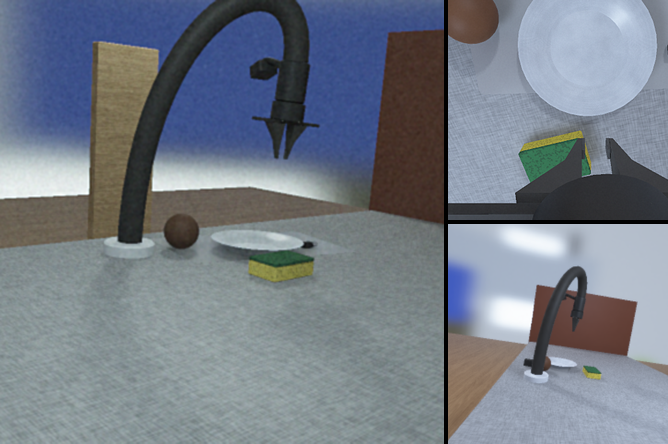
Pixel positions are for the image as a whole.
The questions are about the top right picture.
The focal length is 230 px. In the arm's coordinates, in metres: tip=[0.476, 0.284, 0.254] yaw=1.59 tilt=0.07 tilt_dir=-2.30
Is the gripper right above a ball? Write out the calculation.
Ball: pixel (467, 13)
Going straight down, the gripper lands at: (595, 81)
Error right in the image ~ -0.137 m
Error up in the image ~ 0.085 m
Image right, in the arm's axes = (cos(yaw), sin(yaw)) = (cos(1.59), sin(1.59)) = (-0.019, 1.000)
Image up, in the arm's axes = (-sin(yaw), cos(yaw)) = (-1.000, -0.019)
Move = error right * image right + error up * image up = -0.137 * (-0.019, 1.000) + 0.085 * (-1.000, -0.019) = (-0.082, -0.139) m
Target = tip + move = (0.476, 0.284) + (-0.082, -0.139) = (0.394, 0.145) m
Length of the move = sqrt((-0.082)**2 + (-0.139)**2) = 0.161 m
Lined up (within 0.02 m)? 0.161 >= 0.02, so no
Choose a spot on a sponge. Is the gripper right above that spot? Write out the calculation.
Sponge: pixel (550, 154)
Going straight down, the gripper lands at: (595, 81)
Error right in the image ~ -0.061 m
Error up in the image ~ -0.103 m
Image right, in the arm's axes = (cos(yaw), sin(yaw)) = (cos(1.59), sin(1.59)) = (-0.019, 1.000)
Image up, in the arm's axes = (-sin(yaw), cos(yaw)) = (-1.000, -0.019)
Move = error right * image right + error up * image up = -0.061 * (-0.019, 1.000) + (-0.103) * (-1.000, -0.019) = (0.104, -0.059) m
Target = tip + move = (0.476, 0.284) + (0.104, -0.059) = (0.580, 0.225) m
Length of the move = sqrt(0.104**2 + (-0.059)**2) = 0.120 m
Lined up (within 0.02 m)? 0.120 >= 0.02, so no
